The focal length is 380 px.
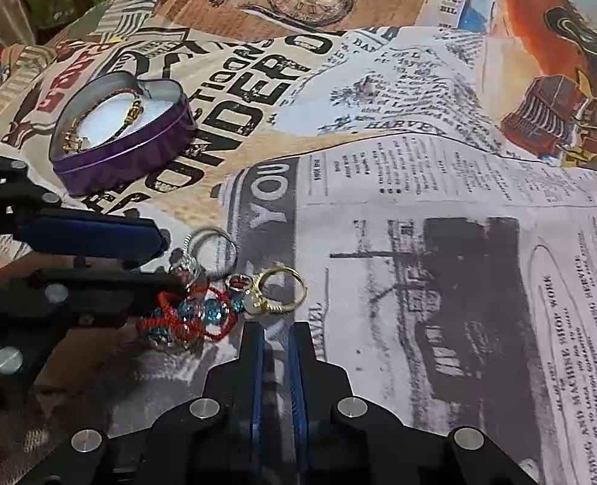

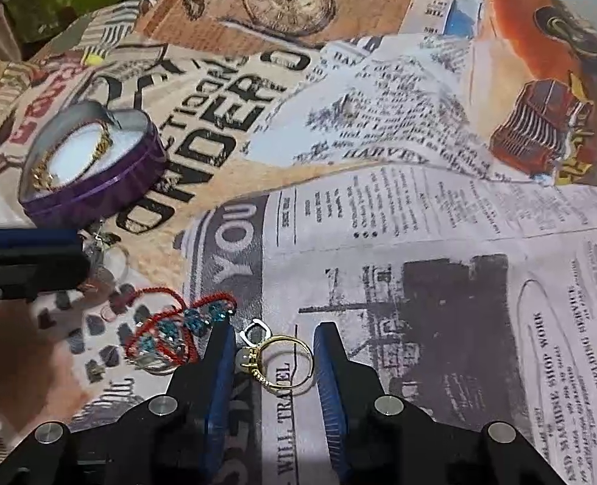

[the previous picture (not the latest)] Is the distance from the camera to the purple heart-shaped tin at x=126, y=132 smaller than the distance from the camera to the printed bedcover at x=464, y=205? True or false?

false

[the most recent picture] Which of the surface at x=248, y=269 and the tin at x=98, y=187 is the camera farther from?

the tin at x=98, y=187

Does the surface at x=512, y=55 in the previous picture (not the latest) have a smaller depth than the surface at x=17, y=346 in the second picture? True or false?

false

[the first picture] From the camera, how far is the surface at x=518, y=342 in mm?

141 mm

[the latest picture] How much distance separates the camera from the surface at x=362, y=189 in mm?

170 mm

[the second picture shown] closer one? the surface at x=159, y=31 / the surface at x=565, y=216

the surface at x=565, y=216

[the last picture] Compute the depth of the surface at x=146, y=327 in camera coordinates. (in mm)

135 mm

